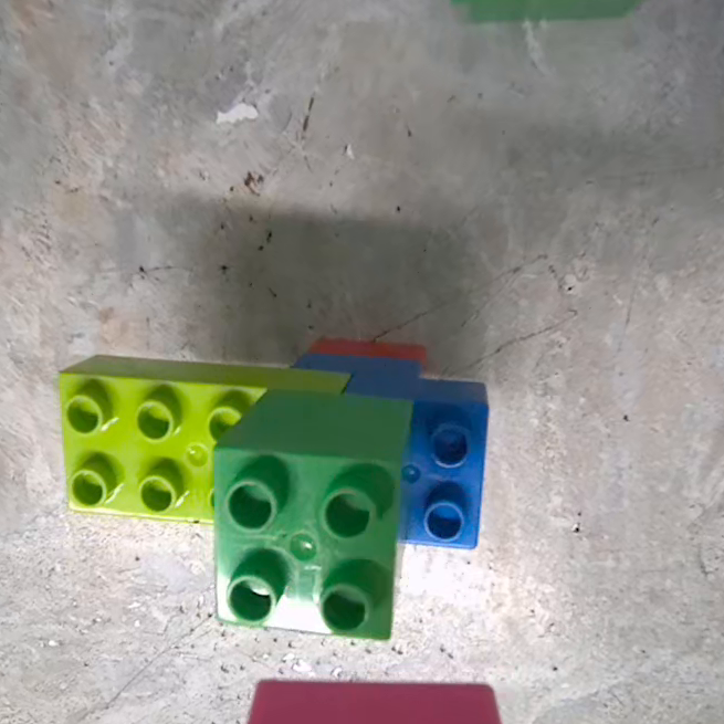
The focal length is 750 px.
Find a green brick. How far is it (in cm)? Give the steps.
Position in the image: (312, 460)
Endpoints: (216, 506), (400, 519)
Apparent size = sqrt((400 - 216)^2 + (519 - 506)^2) = 184 px
Actual size ≈ 3.2 cm
Depth = focal length * actual size / apparent size = 750 * 3.2 / 184 = 13.0 cm
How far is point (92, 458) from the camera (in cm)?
17.3
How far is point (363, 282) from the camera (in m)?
0.214
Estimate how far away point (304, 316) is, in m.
0.219
